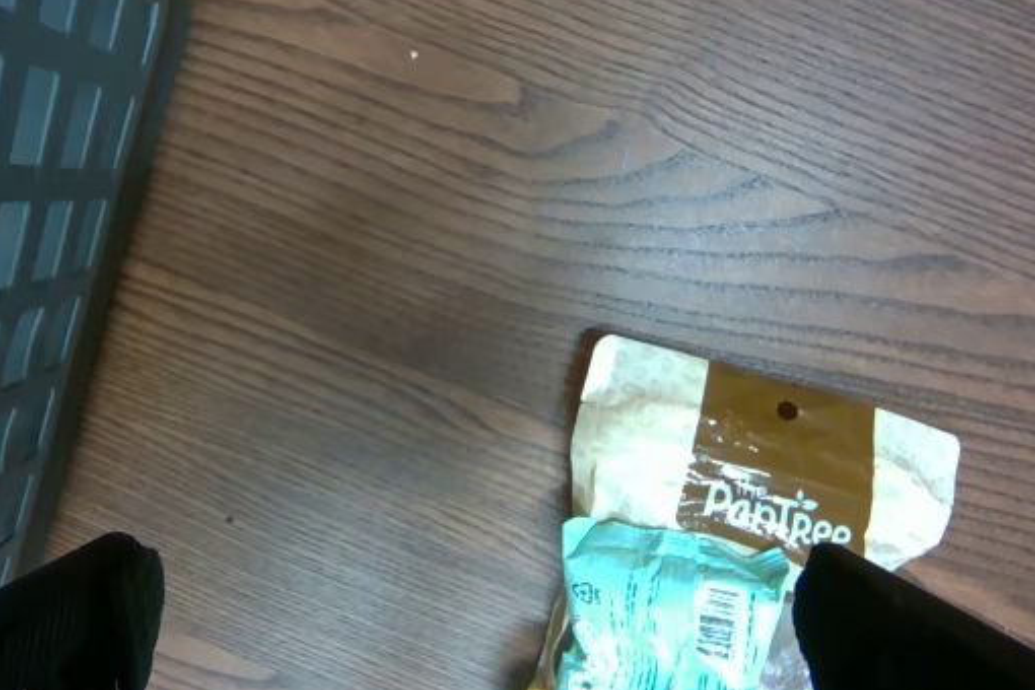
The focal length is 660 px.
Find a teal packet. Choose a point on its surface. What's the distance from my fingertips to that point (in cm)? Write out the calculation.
Where the fingertips would meet: at (463, 574), depth ≈ 9.5 cm
Teal packet: at (676, 601), depth ≈ 23.7 cm
Forward = object depth - fingertip depth = 23.7 - 9.5 = 14.2 cm
Right of the fingertips ≈ 7.6 cm
Down from the fingertips ≈ 6.0 cm
Straight-line distance = √(forward² + right² + down²) = √(14.2² + 7.6² + 6.0²) = 17.2 cm
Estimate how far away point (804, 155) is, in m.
0.255
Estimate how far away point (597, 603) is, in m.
0.251
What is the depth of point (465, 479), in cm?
28.7
